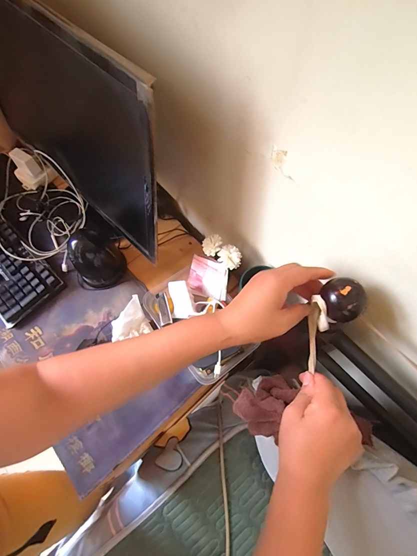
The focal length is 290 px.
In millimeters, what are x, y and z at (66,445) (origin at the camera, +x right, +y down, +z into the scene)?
(-240, 284, 485)

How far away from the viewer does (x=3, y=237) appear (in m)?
0.606

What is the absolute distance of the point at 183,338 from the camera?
313 mm

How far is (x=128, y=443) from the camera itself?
0.481 metres

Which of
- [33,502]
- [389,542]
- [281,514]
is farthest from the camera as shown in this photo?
[33,502]

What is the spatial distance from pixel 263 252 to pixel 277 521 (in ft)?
1.121

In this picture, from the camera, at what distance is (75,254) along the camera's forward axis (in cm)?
53.7

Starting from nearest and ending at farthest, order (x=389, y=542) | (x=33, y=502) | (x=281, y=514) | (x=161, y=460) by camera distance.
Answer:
1. (x=281, y=514)
2. (x=389, y=542)
3. (x=33, y=502)
4. (x=161, y=460)

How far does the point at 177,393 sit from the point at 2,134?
729 mm

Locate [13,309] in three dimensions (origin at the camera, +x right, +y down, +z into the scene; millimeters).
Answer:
(-372, 60, 547)

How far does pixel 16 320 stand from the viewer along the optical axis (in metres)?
0.552

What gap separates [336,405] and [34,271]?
1.877 ft

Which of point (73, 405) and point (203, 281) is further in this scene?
point (203, 281)

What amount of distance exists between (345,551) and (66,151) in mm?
1119

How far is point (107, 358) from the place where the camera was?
0.302 m

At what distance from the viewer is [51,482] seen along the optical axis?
0.538 m

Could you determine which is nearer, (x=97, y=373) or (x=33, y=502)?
(x=97, y=373)

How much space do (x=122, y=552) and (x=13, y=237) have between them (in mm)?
674

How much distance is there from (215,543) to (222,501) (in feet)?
0.225

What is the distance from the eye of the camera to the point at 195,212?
63.9 cm

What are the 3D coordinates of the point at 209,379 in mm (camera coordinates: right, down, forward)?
(2, 172, 485)

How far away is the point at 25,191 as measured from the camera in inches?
27.27

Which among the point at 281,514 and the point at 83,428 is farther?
the point at 83,428
